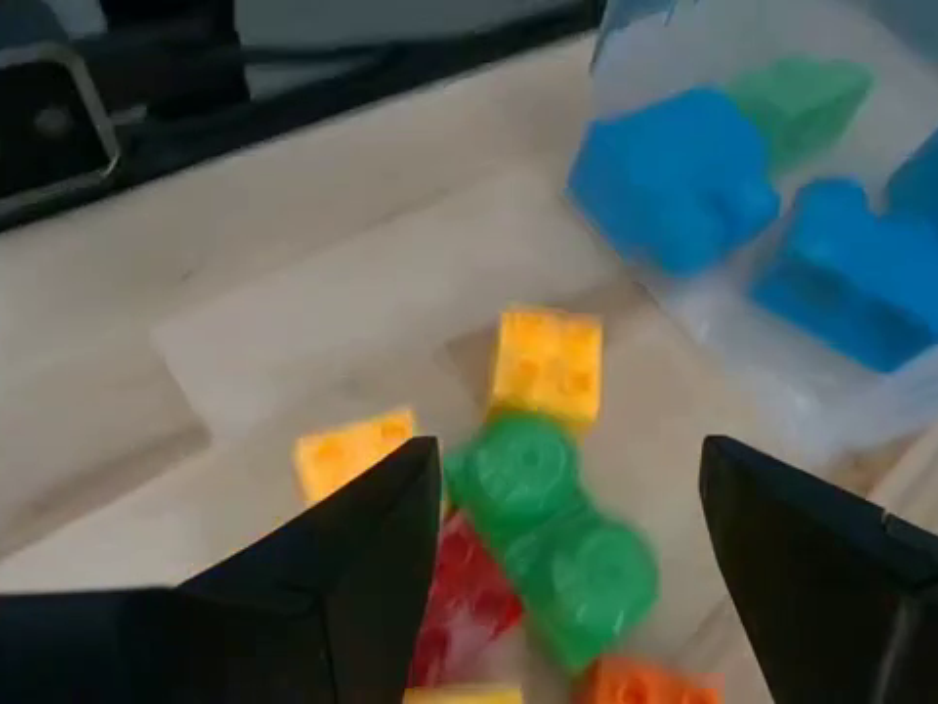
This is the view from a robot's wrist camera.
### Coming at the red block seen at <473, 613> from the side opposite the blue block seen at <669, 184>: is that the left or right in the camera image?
Left

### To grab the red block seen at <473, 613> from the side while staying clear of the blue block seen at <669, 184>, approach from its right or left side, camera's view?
Left

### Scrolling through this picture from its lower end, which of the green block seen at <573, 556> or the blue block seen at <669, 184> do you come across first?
The green block

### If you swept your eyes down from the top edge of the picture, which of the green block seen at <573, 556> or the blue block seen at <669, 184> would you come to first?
The blue block

